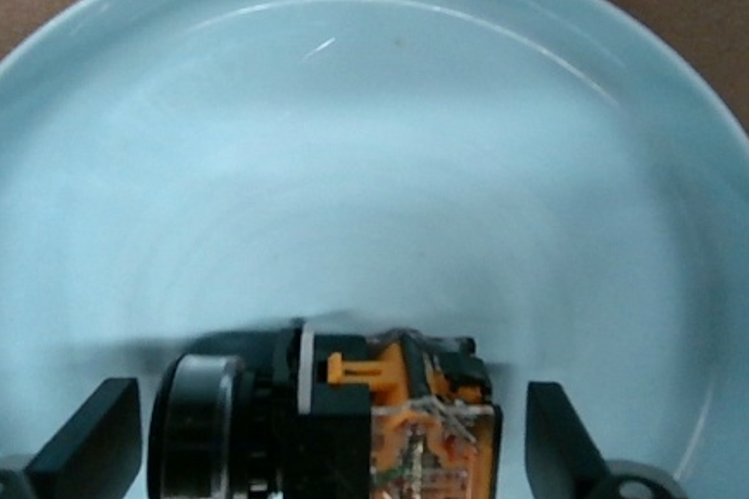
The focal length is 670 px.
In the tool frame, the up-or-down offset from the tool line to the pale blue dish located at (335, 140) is 2.7 inches up.
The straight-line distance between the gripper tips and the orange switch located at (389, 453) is 1.6 inches.
